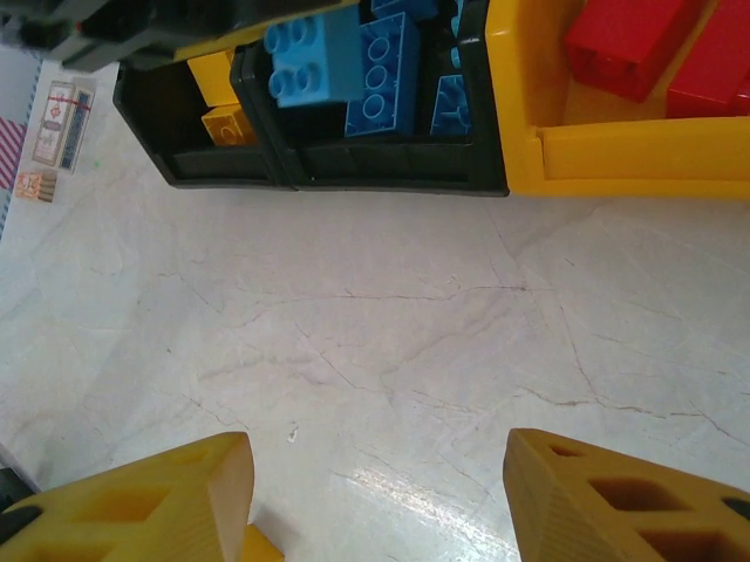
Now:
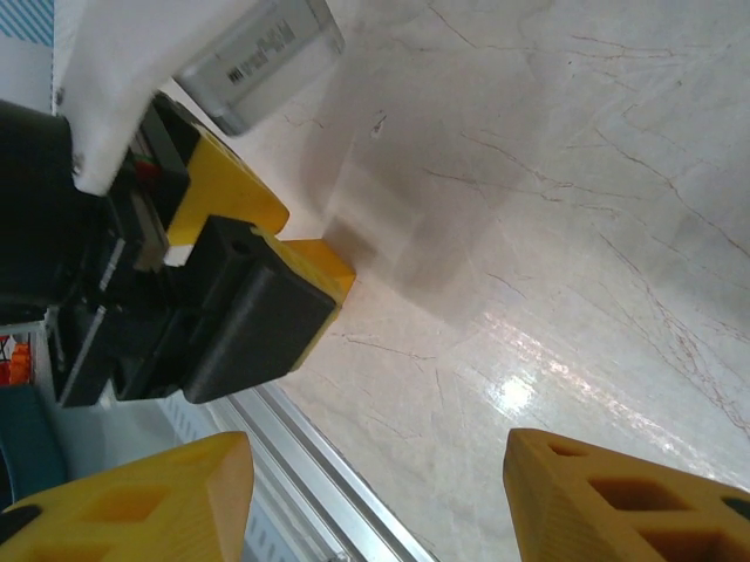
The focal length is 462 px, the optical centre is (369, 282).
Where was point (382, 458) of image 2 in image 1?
out of view
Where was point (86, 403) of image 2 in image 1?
moved
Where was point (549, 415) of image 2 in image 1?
out of view
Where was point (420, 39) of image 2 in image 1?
[317, 376]
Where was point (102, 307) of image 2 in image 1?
out of view
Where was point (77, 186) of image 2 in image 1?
out of view
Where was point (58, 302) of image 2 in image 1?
out of view
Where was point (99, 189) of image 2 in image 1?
out of view
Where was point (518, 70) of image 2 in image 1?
[384, 407]
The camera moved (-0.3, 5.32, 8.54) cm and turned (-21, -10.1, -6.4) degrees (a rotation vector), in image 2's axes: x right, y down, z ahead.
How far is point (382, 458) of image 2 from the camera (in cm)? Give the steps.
Match in image 1: out of view, so can't triangulate
Depth by eye ~ 22.8 cm
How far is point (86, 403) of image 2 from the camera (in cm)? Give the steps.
Match in image 1: it moved, so can't triangulate
Depth by eye ~ 13.1 cm
